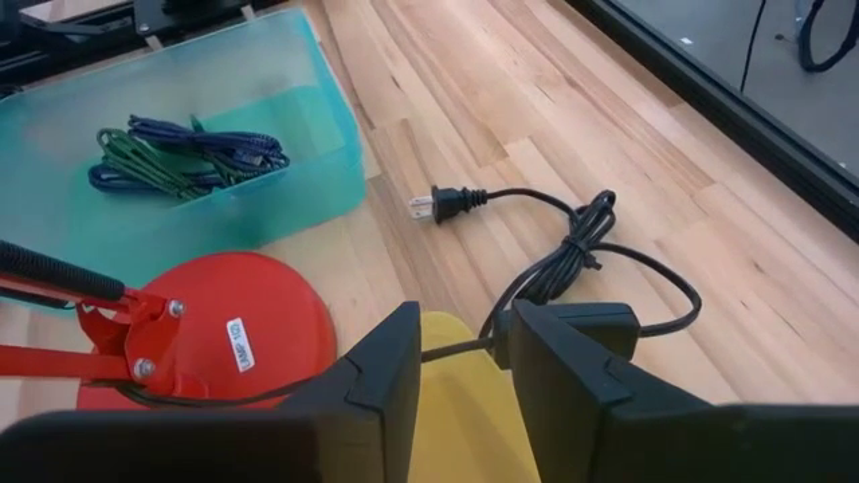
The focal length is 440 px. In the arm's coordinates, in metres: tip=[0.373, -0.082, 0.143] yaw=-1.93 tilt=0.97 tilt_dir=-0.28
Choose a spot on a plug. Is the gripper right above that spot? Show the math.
Plug: at (448, 201)
Spot straight below the gripper: (477, 436)
Error right in the image ≈ -0.009 m
Error up in the image ≈ 0.147 m
Image right, in the arm's axes = (cos(yaw), sin(yaw)) = (cos(-1.93), sin(-1.93)) = (-0.352, -0.936)
Image up, in the arm's axes = (-sin(yaw), cos(yaw)) = (0.936, -0.352)
Move = error right · image right + error up · image up = -0.009 · (-0.352, -0.936) + 0.147 · (0.936, -0.352) = (0.141, -0.043) m
Goal = tip + move = (0.373, -0.082) + (0.141, -0.043) = (0.514, -0.125) m
Distance to move = √(0.141² + (-0.043)²) = 0.147 m
Lined up (within 0.02 m)? 0.147 ≥ 0.02, so no
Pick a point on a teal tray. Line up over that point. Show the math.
Teal tray: at (246, 78)
Spot straight below the gripper: (477, 436)
Error right in the image ≈ -0.191 m
Error up in the image ≈ 0.306 m
Image right, in the arm's axes = (cos(yaw), sin(yaw)) = (cos(-1.93), sin(-1.93)) = (-0.352, -0.936)
Image up, in the arm's axes = (-sin(yaw), cos(yaw)) = (0.936, -0.352)
Move = error right · image right + error up · image up = -0.191 · (-0.352, -0.936) + 0.306 · (0.936, -0.352) = (0.354, 0.071) m
Goal = tip + move = (0.373, -0.082) + (0.354, 0.071) = (0.727, -0.011) m
Distance to move = √(0.354² + 0.071²) = 0.361 m
Lined up before the move (within 0.02 m)? 0.361 ≥ 0.02, so no
